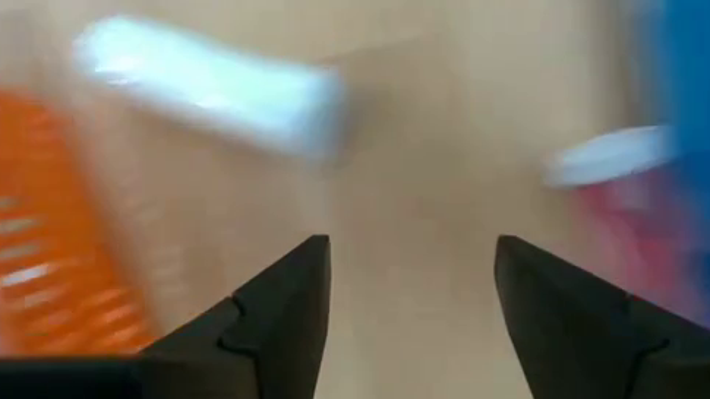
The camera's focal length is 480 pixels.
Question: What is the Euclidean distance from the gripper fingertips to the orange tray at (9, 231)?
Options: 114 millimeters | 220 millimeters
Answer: 114 millimeters

